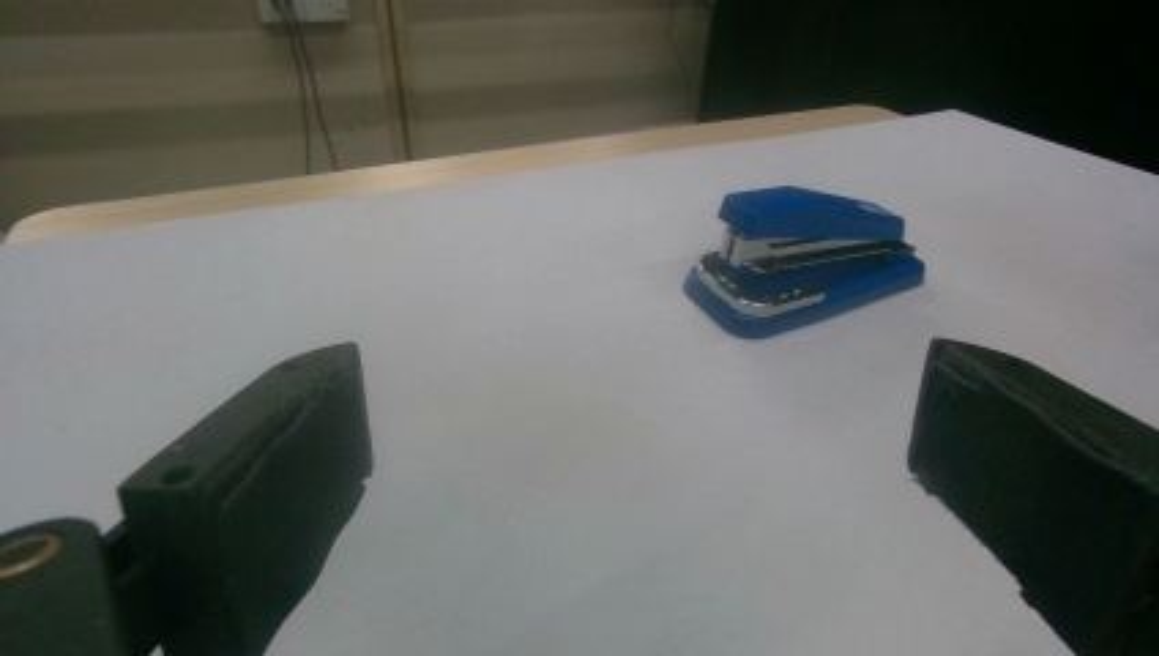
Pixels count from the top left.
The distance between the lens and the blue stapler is 30cm.
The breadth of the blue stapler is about 7cm.
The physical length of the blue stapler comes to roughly 12cm.
